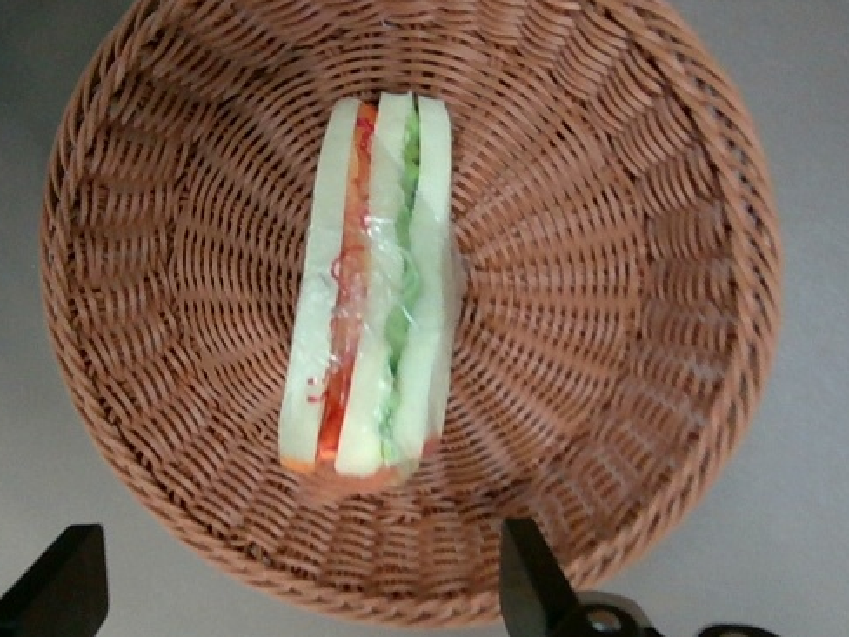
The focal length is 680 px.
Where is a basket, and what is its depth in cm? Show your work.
Position in the image: (618, 232)
Edge pixels: (42, 260), (780, 260)
Size in the image = 780 - 42 = 738 px
Real size ≈ 29.0 cm
Distance from the camera = focal length × real size / size in the image = 680 × 29.0 / 738 = 26.7 cm
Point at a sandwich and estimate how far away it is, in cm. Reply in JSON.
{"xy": [371, 293], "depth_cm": 22.2}
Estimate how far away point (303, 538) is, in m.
0.321
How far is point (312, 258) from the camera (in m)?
0.235
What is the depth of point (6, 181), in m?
0.340
